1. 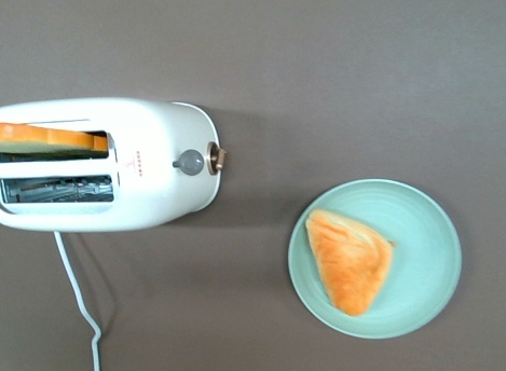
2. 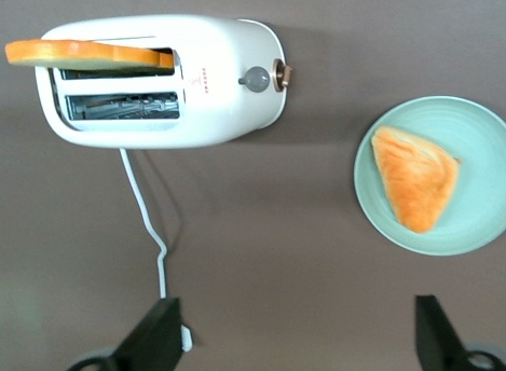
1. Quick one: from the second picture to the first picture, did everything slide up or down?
down
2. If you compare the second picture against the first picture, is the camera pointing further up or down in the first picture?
up
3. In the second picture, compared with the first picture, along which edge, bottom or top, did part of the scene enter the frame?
bottom
